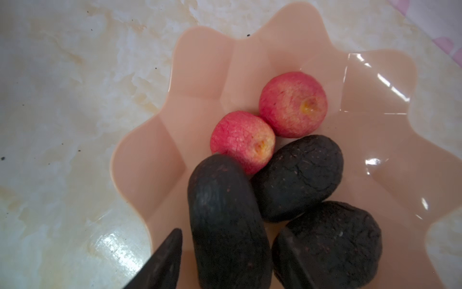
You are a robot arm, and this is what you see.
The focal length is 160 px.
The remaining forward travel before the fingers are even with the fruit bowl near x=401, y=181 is 5.1 cm.
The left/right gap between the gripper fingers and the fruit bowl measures 15.4 cm right.
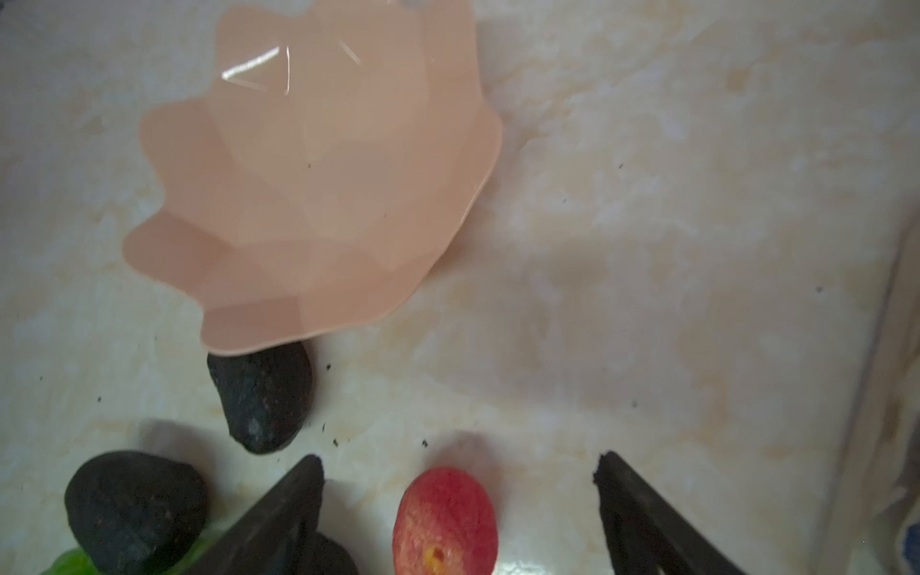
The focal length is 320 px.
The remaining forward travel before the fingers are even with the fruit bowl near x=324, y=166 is 21.4 cm.
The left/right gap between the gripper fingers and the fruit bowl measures 10.4 cm left.
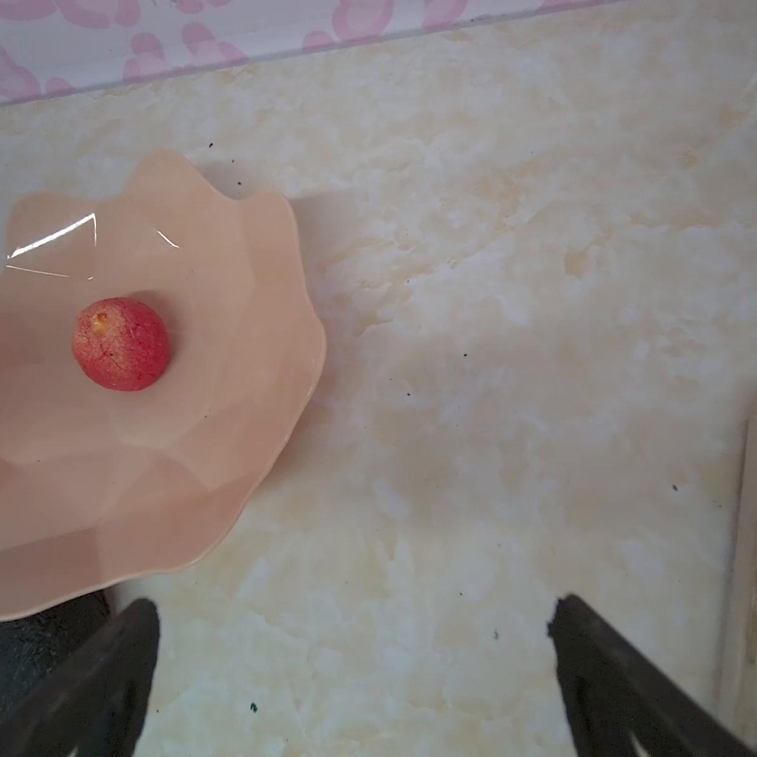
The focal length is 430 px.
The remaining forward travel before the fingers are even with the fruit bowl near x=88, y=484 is 13.9 cm.
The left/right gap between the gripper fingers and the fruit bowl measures 15.4 cm left.
